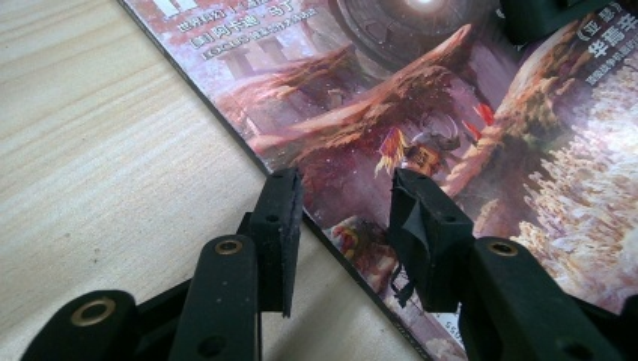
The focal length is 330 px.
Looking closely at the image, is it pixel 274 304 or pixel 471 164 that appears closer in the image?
pixel 274 304

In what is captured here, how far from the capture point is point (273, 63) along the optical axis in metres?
0.14

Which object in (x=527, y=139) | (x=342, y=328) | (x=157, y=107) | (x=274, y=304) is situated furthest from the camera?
(x=527, y=139)

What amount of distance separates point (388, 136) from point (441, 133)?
0.079 ft

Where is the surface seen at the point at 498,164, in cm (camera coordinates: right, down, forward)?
(7.7, -0.7, 13.9)

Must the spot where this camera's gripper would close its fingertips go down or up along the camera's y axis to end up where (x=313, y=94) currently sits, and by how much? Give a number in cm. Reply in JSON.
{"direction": "up", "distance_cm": 4.4}

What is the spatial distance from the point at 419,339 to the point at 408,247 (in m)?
0.04

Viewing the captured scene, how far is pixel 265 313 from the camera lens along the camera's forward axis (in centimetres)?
9.8

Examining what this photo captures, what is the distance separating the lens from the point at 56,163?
107 mm

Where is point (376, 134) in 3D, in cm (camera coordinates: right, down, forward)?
(2.4, -1.9, 13.5)

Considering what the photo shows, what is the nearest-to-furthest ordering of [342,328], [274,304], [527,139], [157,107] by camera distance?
[274,304] → [342,328] → [157,107] → [527,139]

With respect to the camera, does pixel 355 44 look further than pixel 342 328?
Yes

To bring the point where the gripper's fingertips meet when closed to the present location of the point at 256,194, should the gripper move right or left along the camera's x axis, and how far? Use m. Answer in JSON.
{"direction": "left", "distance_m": 0.032}

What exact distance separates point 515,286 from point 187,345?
0.06 m

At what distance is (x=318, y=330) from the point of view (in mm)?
99

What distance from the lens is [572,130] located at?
156 mm

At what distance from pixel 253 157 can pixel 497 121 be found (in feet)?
0.36

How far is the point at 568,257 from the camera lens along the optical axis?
0.13 meters

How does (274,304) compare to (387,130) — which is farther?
(387,130)

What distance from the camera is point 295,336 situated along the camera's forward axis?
0.318 ft

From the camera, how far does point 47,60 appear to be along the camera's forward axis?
0.12 m

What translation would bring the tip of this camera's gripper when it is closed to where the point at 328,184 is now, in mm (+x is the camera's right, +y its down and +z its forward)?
(-6, -6, 8)

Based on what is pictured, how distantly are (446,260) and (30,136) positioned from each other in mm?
136

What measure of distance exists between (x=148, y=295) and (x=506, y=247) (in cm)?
9.5

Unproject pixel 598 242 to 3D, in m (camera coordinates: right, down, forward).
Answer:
(0.114, 0.025, 0.132)

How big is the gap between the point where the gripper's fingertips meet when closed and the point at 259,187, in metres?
0.03

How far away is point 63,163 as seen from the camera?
0.11 meters
